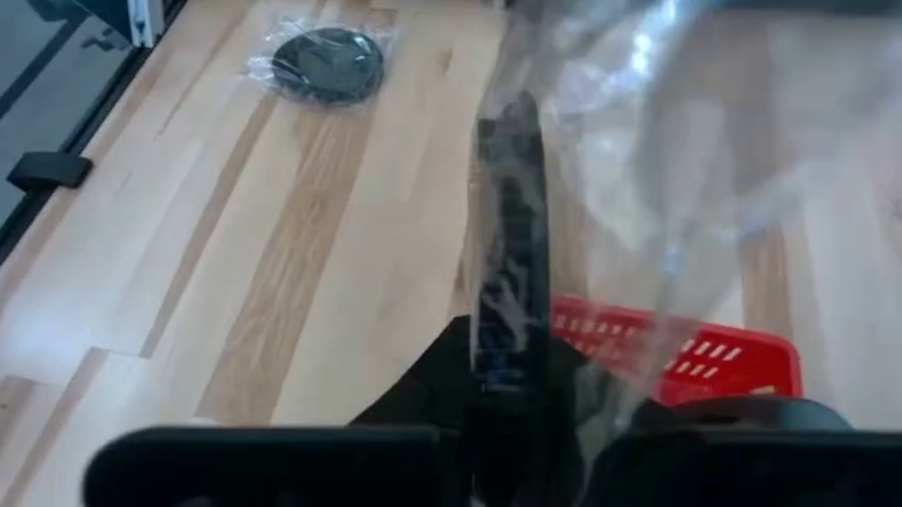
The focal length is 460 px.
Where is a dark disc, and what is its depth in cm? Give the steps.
Position in the image: (330, 61)
Endpoints: (272, 66), (382, 66)
Span in the image = 382 - 272 = 110 px
Real span ~ 9.5 cm
Distance = focal length * real span / span in the image = 460 * 9.5 / 110 = 39.7 cm
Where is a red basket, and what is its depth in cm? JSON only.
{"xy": [734, 361], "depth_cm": 22.2}
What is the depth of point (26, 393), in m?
0.277
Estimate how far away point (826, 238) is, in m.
0.288
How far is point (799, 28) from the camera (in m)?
0.373
